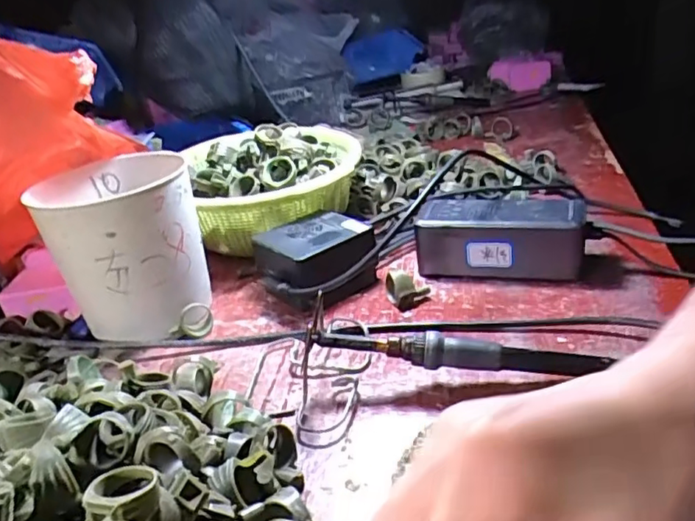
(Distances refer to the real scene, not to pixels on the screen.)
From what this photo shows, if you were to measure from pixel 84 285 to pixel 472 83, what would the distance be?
0.847 meters

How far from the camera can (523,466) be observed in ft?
0.466

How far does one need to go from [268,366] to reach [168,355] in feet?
0.266

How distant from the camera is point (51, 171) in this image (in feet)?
1.492

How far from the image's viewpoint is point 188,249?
0.450m

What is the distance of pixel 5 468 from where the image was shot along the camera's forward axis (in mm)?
256

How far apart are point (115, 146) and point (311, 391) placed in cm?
27.1

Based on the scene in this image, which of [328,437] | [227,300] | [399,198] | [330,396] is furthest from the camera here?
[399,198]

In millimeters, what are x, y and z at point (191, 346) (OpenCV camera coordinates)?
(-115, 63, 434)

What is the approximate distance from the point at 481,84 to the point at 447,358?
84.6 cm

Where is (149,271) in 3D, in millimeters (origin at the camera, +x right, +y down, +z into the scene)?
(-144, 8, 430)

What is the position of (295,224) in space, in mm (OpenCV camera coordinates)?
(-44, -31, 499)

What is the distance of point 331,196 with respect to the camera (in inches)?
21.16

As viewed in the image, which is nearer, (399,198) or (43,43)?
(399,198)

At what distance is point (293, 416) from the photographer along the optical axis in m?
0.350

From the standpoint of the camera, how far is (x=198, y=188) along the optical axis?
54.7 centimetres

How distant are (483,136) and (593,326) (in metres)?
0.488

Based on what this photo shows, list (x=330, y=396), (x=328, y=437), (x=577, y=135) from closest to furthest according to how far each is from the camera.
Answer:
(x=328, y=437)
(x=330, y=396)
(x=577, y=135)

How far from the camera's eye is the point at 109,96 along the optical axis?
825 mm

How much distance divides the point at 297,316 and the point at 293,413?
0.380 ft

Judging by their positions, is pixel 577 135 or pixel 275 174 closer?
pixel 275 174

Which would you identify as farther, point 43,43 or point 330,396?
point 43,43

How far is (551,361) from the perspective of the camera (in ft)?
1.125
